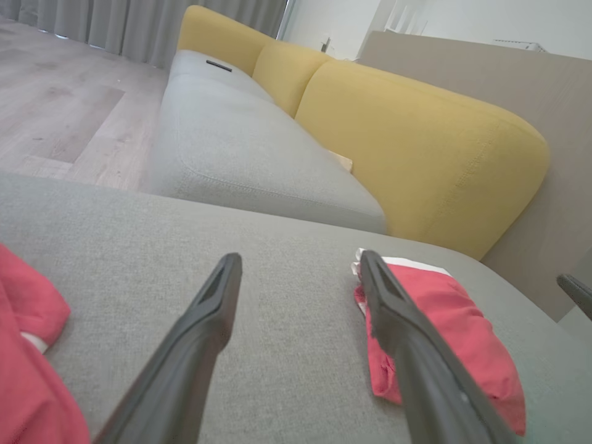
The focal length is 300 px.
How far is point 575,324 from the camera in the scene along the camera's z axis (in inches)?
33.83

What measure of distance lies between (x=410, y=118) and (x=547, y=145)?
350 mm

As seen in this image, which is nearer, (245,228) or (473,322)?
(473,322)

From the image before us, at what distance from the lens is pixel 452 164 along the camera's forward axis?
715mm

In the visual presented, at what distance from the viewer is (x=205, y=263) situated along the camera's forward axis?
0.911 ft

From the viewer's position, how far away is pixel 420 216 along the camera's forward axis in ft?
2.527

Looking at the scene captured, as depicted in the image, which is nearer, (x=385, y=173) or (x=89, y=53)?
(x=385, y=173)

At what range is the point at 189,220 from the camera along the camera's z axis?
339 millimetres

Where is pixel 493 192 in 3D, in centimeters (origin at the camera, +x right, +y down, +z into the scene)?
(48.3, -7.3, 72.6)

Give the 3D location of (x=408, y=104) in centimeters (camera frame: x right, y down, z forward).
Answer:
(33.2, -34.6, 89.4)

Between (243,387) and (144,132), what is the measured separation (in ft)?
5.245

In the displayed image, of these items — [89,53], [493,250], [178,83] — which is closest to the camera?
[493,250]

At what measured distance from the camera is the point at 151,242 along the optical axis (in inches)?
10.98

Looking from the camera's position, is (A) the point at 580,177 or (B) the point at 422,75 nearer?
(A) the point at 580,177

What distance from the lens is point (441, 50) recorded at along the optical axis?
48.20 inches

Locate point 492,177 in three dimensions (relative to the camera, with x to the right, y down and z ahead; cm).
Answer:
(46.3, -10.4, 70.2)

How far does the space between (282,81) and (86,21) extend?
232.9cm

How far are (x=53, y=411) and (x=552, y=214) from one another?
1016 millimetres

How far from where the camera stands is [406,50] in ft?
4.670

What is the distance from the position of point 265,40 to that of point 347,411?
9.402 feet

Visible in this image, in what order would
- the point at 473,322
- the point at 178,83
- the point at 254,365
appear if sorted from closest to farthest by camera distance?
the point at 254,365 → the point at 473,322 → the point at 178,83

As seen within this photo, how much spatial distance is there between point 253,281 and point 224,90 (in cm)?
107.6

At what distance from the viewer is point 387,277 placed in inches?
3.48
